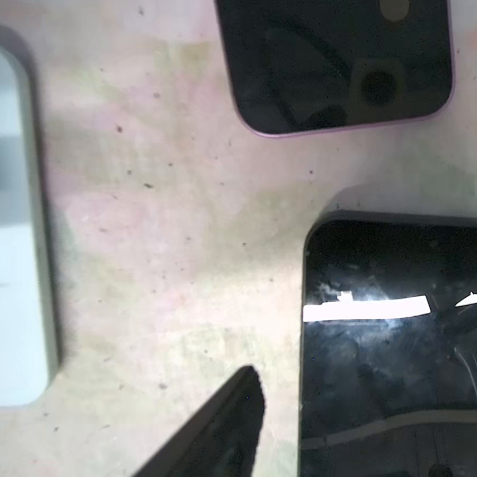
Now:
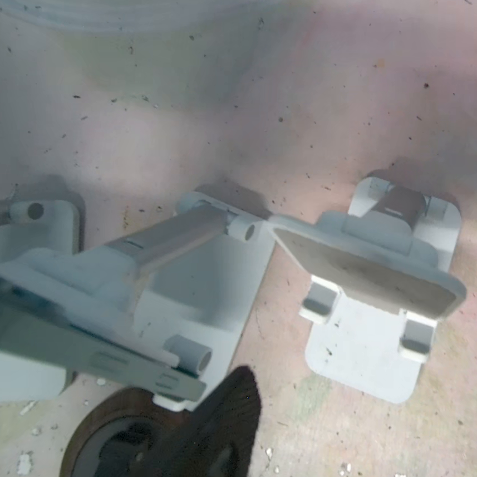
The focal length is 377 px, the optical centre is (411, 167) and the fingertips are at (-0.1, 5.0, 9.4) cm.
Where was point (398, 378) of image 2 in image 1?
[17, 368]
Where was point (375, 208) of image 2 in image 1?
out of view
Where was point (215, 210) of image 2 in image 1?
out of view
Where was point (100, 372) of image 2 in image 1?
out of view
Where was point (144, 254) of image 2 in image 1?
out of view
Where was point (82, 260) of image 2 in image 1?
out of view
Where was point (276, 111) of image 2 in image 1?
out of view
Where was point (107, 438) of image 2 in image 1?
out of view
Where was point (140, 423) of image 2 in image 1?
out of view
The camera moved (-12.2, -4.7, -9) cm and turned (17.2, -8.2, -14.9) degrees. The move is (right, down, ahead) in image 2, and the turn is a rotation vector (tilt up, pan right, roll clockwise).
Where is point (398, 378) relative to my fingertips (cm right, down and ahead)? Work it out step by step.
Same point in image 1: (17, 368)
Lens distortion: small
Without the rotation = (17, 368) rotated by (-17.2, 8.2, 14.9) degrees = (11, 381)
Disparity in x = 11 − 398 = -387 px
Pixels from centre = 11 − 411 = -400 px
Depth = (focal length × move right − pixels from centre × move ahead) ÷ disparity = (377 × (-12.2) − (-400) × (-9)) ÷ (-387) = (-4599.4 − 3600) ÷ (-387) = -8199.4 ÷ (-387) = 21.2 cm
Right of the camera ≈ -0.7 cm
Down from the camera ≈ 11.1 cm
Offset = (right, down, depth) − fingertips = (-0.7, 11.1, 21.2) − (-0.1, 5.0, 9.4) = (-0.6, 6.1, 11.8) cm
Between the fingers? no
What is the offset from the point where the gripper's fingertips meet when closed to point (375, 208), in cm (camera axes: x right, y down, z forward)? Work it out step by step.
Same point in image 1: out of view, so can't triangulate
Estimated depth ≈ 16.0 cm
Right of the camera ≈ -1.6 cm
Down from the camera ≈ 1.6 cm
Offset = (right, down, depth) − fingertips = (-1.6, 1.6, 16.0) − (-0.1, 5.0, 9.4) = (-1.5, -3.4, 6.6) cm
Between the fingers? no
